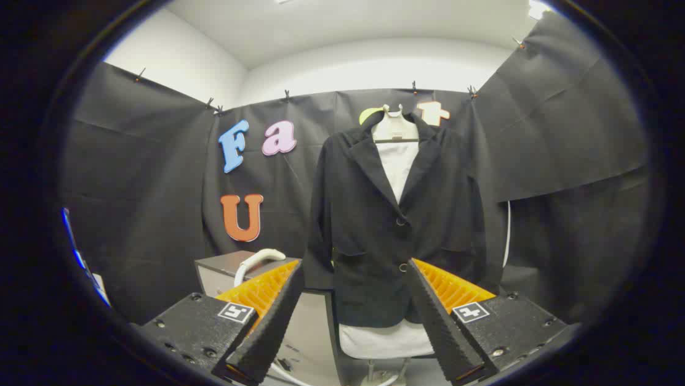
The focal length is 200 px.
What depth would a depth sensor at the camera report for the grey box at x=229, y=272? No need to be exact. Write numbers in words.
five hundred thirteen millimetres
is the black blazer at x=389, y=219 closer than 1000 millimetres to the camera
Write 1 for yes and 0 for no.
1
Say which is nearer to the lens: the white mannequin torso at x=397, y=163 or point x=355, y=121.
the white mannequin torso at x=397, y=163
